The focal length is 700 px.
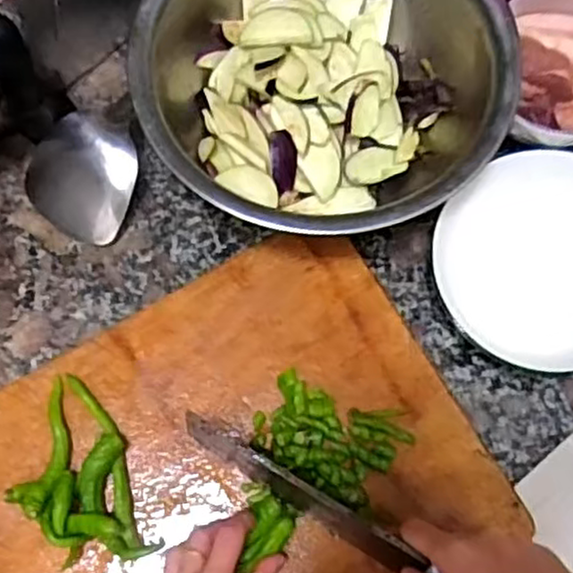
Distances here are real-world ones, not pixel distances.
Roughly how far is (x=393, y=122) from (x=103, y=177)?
235 mm

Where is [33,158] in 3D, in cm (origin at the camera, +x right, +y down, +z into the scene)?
(-21.3, -10.6, 58.7)

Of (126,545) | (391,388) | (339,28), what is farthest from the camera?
(339,28)

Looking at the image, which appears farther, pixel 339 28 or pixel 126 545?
pixel 339 28

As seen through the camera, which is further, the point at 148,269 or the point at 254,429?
the point at 148,269

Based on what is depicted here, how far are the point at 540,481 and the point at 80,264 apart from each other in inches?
37.83

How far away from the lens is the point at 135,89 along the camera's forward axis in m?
0.52

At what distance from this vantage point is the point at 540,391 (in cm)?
54.9

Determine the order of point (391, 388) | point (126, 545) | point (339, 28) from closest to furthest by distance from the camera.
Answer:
1. point (126, 545)
2. point (391, 388)
3. point (339, 28)

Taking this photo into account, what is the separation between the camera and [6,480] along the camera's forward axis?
1.616 feet

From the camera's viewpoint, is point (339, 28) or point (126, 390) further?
point (339, 28)

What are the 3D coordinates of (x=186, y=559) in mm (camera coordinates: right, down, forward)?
(-65, 179, 437)

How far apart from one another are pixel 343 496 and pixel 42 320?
27.5cm

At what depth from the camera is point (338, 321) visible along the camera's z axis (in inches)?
21.19

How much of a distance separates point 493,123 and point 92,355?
0.34m

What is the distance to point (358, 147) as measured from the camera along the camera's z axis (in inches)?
22.73

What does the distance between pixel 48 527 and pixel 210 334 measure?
18.5cm

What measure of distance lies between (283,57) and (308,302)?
0.19 metres

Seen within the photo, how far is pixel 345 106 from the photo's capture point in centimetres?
56.1

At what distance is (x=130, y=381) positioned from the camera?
20.46 inches

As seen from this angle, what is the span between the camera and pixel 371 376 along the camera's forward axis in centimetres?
52.9

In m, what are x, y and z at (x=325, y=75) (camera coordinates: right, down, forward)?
(0.028, -0.160, 0.565)

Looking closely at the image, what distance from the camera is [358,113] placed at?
556 millimetres
